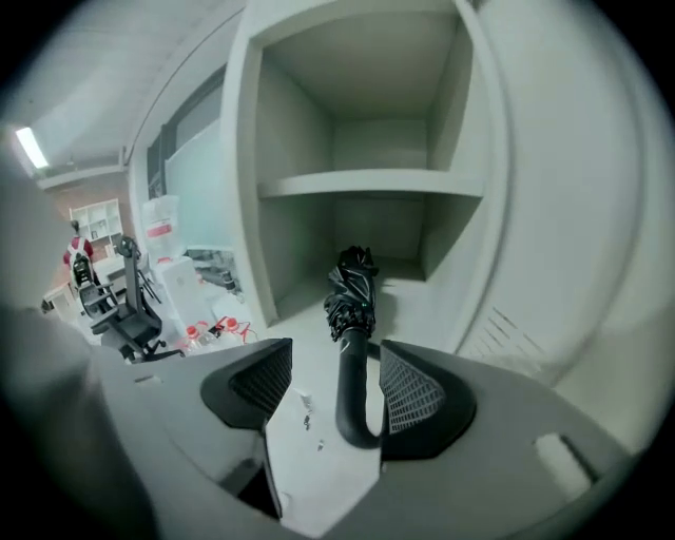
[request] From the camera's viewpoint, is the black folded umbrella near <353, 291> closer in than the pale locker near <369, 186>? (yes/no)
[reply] No.
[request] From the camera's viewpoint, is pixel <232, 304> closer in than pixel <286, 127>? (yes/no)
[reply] No.
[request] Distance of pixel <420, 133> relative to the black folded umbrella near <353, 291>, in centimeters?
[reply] Roughly 50.1 cm.
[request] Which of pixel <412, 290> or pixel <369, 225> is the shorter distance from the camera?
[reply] Pixel <412, 290>.
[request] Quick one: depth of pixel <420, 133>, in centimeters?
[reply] Roughly 35.6 cm.
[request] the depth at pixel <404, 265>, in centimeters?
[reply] Roughly 46.2 cm.
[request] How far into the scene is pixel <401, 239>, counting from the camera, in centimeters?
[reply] Roughly 49.4 cm.
